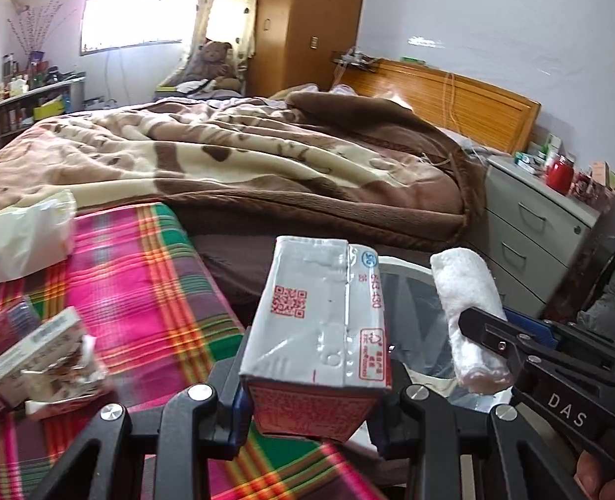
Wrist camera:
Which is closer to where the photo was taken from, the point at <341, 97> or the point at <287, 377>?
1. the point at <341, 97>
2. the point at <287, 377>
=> 2.
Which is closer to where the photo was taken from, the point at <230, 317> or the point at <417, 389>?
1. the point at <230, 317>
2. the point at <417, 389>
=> 2.
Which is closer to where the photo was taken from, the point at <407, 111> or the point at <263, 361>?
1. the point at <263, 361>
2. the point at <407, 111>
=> 1.
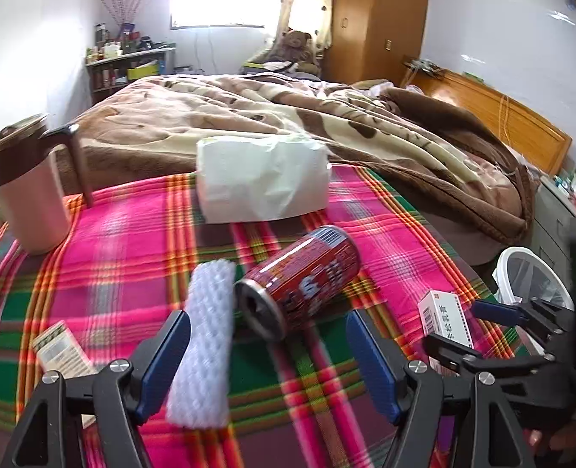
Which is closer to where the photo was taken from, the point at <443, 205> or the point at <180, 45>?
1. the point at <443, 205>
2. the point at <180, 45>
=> 1.
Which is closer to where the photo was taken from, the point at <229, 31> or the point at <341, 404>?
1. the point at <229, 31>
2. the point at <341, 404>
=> 2.
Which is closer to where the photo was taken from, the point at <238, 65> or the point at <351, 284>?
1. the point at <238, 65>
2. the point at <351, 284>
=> 2.
